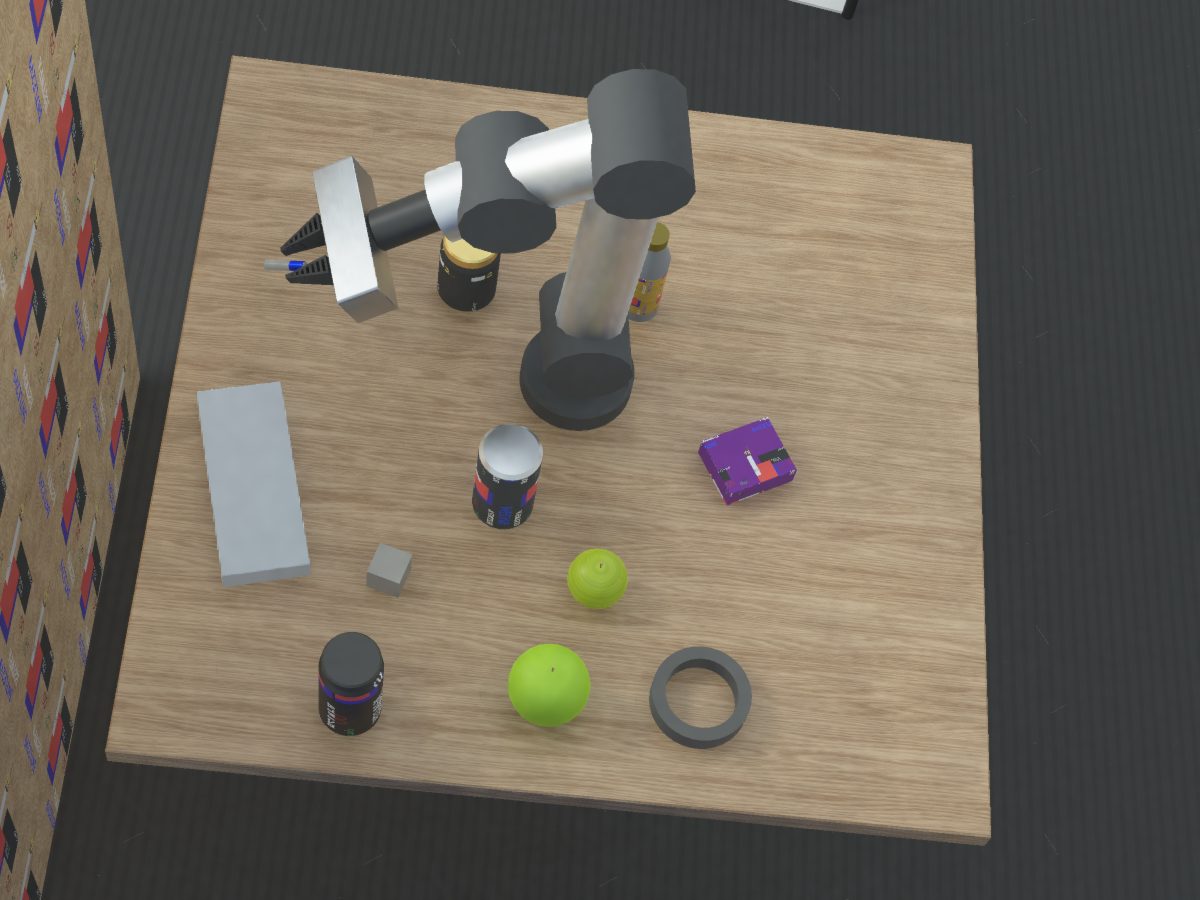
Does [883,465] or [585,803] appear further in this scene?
[883,465]

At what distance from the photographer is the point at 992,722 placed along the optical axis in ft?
10.345

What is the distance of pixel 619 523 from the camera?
2.318 metres

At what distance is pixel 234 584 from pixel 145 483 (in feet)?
3.281

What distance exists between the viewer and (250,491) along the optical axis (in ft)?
7.396

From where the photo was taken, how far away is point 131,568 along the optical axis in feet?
10.216

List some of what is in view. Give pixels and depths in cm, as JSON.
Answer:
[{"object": "jar", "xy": [466, 275], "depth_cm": 235.0}, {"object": "battery", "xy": [283, 265], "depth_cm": 214.7}]

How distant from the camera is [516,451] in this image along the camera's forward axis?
220.6 cm

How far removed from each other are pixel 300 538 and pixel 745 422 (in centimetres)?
51.4

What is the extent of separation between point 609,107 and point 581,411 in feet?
1.476

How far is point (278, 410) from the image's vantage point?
90.69 inches

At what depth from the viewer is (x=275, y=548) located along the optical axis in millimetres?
2227

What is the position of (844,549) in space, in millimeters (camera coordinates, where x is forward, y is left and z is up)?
(2334, -265, -108)

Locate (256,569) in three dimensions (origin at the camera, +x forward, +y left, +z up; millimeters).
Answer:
(2213, 353, -123)

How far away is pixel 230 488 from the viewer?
225.3cm

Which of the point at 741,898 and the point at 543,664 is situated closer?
the point at 543,664

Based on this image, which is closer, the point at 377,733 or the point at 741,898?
the point at 377,733

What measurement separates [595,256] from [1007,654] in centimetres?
134.5
